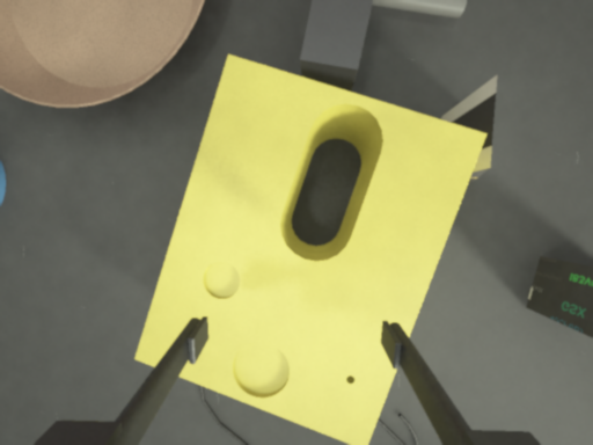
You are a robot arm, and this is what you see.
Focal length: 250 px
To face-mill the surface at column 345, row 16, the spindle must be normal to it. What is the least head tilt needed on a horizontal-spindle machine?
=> around 90°
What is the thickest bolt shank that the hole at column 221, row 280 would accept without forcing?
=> around 2 cm
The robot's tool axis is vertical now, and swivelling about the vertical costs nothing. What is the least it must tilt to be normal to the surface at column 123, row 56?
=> around 0°
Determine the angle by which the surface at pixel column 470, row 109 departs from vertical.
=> around 0°
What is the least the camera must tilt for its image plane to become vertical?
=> around 85°
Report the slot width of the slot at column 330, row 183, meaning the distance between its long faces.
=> around 4 cm
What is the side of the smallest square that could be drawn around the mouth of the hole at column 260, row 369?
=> around 4 cm
